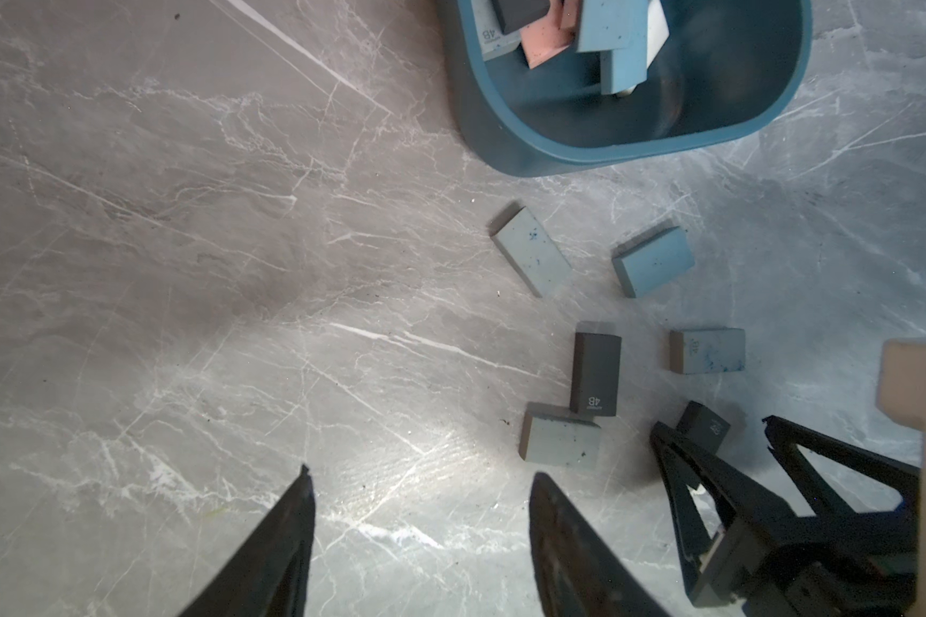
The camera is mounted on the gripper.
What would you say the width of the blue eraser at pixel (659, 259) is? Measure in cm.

2.6 cm

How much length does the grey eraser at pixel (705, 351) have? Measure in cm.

4.8 cm

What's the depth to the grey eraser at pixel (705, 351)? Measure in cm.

22.1 cm

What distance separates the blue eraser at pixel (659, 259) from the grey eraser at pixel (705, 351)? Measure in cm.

6.2 cm

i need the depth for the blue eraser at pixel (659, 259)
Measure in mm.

216 mm

